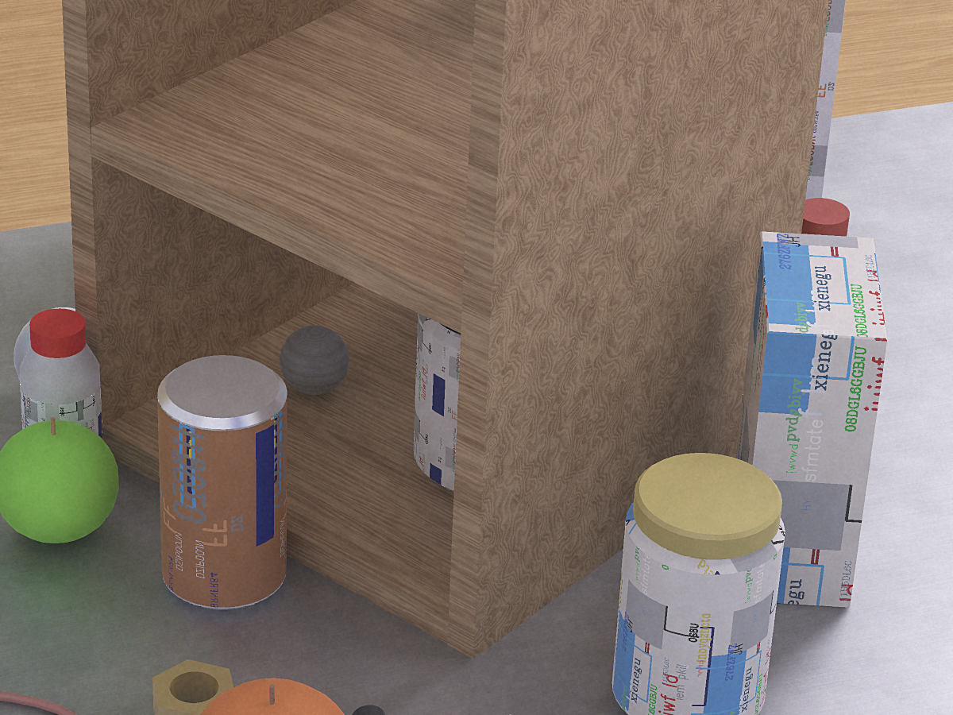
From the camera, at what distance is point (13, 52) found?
386.3cm

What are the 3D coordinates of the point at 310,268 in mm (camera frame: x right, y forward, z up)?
(-99, 1706, 53)

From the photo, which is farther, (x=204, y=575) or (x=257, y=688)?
(x=204, y=575)

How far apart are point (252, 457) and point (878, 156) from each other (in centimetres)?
65.6

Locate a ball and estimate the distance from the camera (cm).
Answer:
[314, 360], 161.8 cm

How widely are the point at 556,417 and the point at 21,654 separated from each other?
30.0cm

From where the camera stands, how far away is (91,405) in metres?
1.568

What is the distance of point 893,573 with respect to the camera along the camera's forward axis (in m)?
1.551

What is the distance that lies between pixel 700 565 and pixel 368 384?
345 millimetres

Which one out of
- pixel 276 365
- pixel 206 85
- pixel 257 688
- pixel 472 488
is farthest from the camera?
pixel 276 365

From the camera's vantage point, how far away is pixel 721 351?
156.4 cm

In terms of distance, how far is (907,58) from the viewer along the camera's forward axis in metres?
3.956

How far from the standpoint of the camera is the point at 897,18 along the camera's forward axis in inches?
159.81

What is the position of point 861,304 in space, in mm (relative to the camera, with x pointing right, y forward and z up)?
(196, 1458, 27)

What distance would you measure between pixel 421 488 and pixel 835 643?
242mm

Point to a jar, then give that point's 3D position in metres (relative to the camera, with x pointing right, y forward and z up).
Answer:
(698, 588), at (0.106, 1.371, -0.111)

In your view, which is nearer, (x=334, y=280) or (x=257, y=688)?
(x=257, y=688)

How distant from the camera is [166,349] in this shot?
1626mm

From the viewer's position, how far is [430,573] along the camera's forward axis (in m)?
1.506
